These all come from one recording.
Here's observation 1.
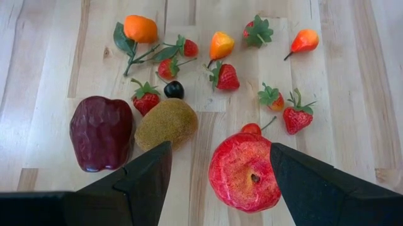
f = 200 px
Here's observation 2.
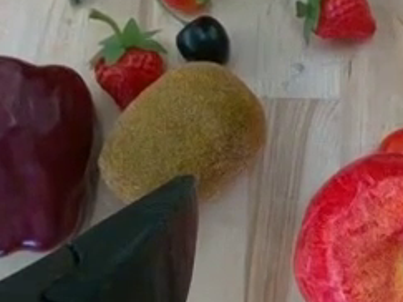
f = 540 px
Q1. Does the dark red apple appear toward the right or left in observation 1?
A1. left

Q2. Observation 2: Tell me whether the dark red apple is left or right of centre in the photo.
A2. left

